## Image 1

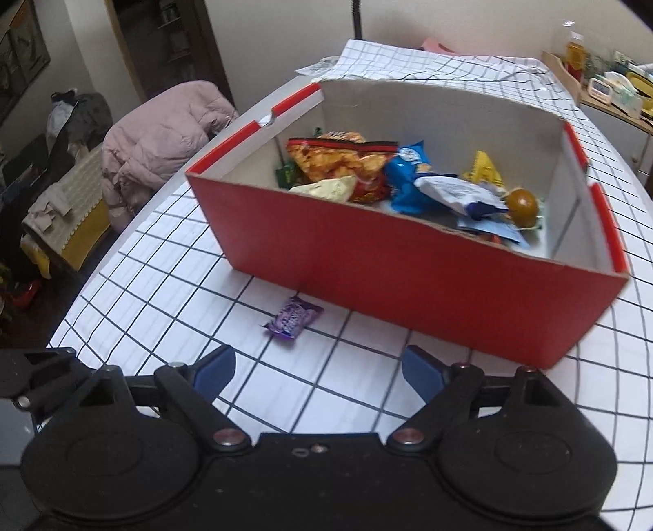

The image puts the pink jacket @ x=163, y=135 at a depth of 826 mm.
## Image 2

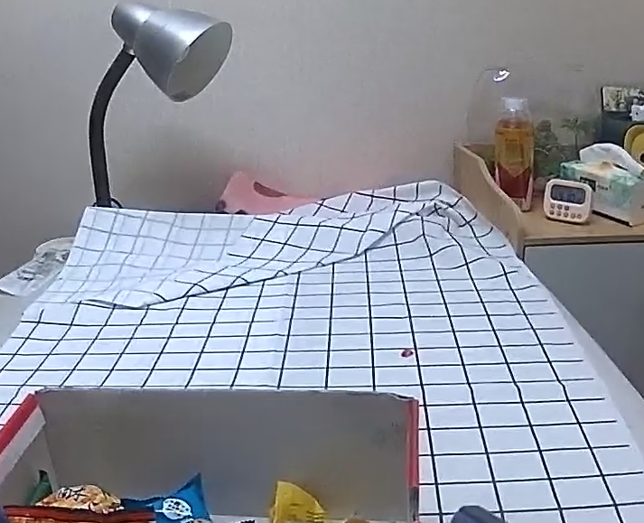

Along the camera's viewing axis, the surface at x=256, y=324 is 799 mm out.
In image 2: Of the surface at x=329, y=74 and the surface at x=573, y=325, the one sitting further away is the surface at x=329, y=74.
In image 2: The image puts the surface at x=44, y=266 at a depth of 1030 mm.
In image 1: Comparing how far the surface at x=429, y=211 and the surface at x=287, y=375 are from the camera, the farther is the surface at x=429, y=211.
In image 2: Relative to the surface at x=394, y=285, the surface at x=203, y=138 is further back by 340 mm.
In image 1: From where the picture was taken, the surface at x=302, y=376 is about 203 mm away.
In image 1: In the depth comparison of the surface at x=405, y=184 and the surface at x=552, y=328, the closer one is the surface at x=552, y=328.
